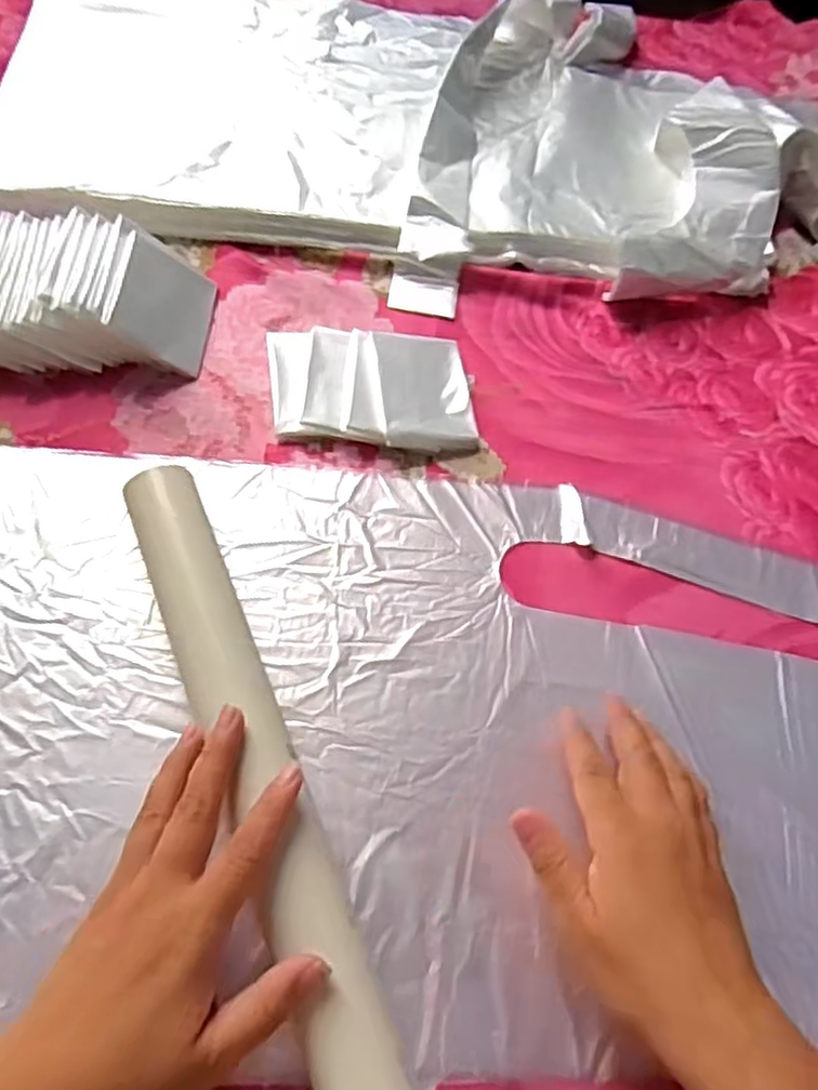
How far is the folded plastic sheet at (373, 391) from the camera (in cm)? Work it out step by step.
Opposite edges: (269, 378), (471, 399)
Physical size ≈ 13.3 cm
Apparent size = √((471 - 269)² + (399 - 378)²) = 203 px
Focal length ≈ 740 px
Distance from the camera = focal length · physical size / apparent size = 740 · 13.3 / 203 = 48.5 cm
